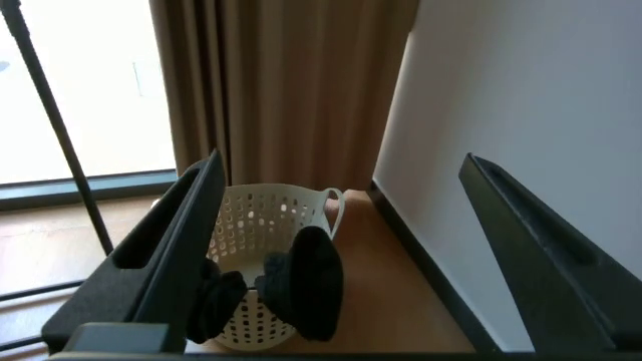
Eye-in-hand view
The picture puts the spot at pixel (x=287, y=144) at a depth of 116.9 centimeters.
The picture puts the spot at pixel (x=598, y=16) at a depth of 59.8 centimeters.
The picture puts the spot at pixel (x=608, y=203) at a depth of 62.3 centimeters.
